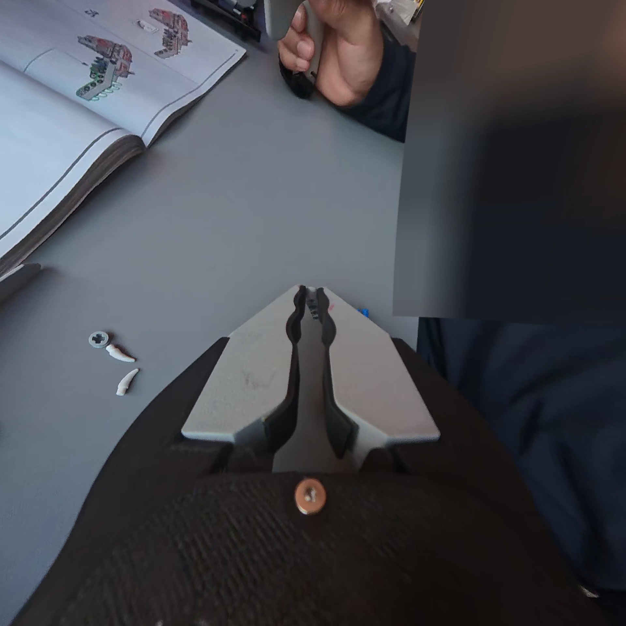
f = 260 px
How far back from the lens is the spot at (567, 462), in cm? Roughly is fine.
21 cm.
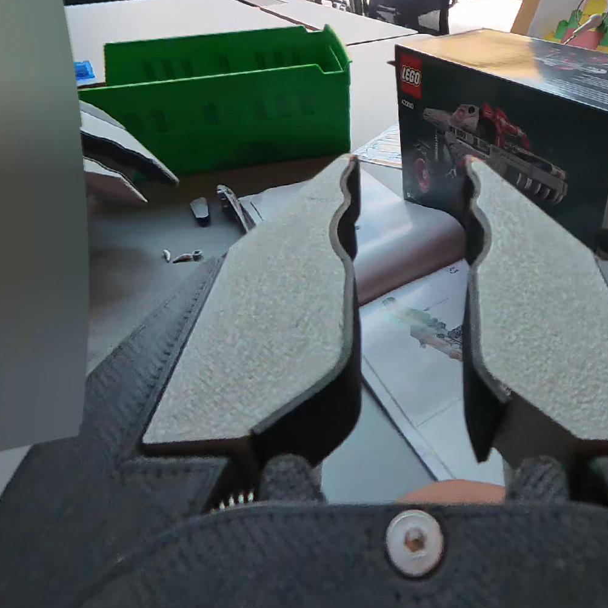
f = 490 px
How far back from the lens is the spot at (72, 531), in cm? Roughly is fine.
7 cm.
